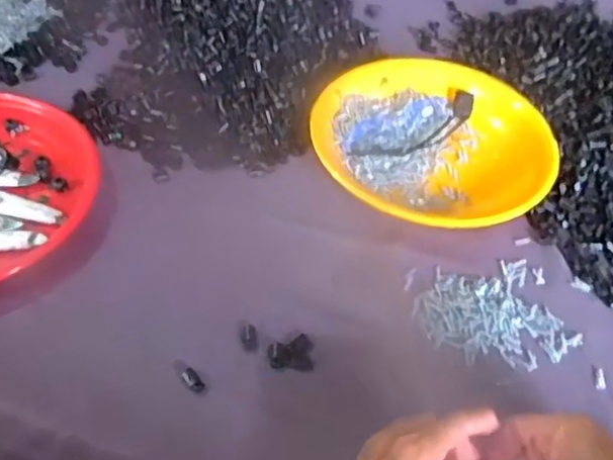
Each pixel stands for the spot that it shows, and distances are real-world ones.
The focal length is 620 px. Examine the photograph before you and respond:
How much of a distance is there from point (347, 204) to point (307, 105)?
0.140 meters

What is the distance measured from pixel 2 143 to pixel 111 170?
12.7 centimetres

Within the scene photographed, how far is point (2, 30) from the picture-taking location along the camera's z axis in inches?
29.09

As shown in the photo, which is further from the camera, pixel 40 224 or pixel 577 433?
pixel 40 224

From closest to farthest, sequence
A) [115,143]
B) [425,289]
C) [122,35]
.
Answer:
[425,289]
[115,143]
[122,35]

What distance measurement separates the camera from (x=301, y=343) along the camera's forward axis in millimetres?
512

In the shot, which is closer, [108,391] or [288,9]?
[108,391]

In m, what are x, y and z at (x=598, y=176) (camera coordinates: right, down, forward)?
(0.286, -0.053, 0.630)

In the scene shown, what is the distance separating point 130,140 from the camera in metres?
0.649

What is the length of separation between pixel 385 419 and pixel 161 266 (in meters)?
0.240

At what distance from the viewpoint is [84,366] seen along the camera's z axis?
19.46 inches

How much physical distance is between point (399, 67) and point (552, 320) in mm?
331

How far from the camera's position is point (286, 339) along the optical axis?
1.689 feet

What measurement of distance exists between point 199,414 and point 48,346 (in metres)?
0.140

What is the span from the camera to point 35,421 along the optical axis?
46.4cm

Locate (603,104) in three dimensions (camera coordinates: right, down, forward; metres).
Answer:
(0.307, -0.130, 0.666)

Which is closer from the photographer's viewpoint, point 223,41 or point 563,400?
point 563,400

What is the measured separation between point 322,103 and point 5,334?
39.5 cm

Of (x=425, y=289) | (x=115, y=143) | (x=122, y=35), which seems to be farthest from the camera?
(x=122, y=35)

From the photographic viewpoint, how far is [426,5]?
886 mm

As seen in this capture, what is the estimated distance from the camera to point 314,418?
0.483 metres

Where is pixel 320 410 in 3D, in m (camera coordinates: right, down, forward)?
(0.010, 0.143, 0.487)

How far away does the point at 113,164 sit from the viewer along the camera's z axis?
2.075 ft
